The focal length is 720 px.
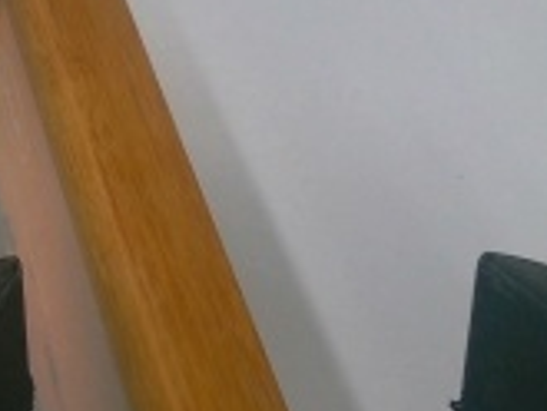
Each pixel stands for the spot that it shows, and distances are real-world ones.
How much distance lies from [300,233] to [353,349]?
0.042 m

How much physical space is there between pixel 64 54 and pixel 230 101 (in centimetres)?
13.9

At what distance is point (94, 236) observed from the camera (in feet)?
0.367

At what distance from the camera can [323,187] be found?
25.2 cm

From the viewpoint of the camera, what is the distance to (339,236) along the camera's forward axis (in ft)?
0.799

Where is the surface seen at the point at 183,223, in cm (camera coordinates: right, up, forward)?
(-1.5, -0.3, 11.7)

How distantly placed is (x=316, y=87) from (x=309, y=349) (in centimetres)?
9.9

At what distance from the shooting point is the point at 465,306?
0.239 m

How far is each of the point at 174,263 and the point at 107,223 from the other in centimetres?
1.2

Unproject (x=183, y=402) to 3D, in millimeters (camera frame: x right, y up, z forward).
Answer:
(-13, -28, 101)

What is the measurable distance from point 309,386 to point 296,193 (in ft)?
0.217

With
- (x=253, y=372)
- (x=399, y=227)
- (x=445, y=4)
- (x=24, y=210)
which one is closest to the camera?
(x=253, y=372)

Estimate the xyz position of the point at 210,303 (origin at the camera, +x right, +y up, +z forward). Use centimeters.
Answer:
(-1.0, -1.5, 11.1)

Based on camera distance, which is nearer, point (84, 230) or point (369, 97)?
point (84, 230)

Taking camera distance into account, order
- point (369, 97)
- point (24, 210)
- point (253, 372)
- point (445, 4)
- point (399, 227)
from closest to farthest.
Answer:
1. point (253, 372)
2. point (24, 210)
3. point (399, 227)
4. point (369, 97)
5. point (445, 4)

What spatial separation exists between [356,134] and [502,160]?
0.052 metres

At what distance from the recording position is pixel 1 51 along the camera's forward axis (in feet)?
0.496

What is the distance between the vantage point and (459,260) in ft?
0.809

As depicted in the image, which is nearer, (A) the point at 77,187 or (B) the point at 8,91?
(A) the point at 77,187

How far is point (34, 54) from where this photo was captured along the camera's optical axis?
12.7cm

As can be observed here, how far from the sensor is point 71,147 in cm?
11.8

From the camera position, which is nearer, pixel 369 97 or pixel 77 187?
pixel 77 187

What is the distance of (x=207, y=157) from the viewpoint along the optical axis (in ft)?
0.821
